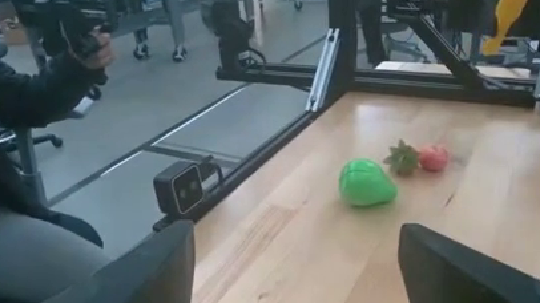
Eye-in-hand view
Moving the pink ball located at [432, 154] the greatest distance sideways to touch a side border, which border, right or left, would it touch?
a) right
b) left
-> b) left
To centre the pink ball by trimming the frame, which side should I trim, right or left?
a) right
b) left
-> b) left
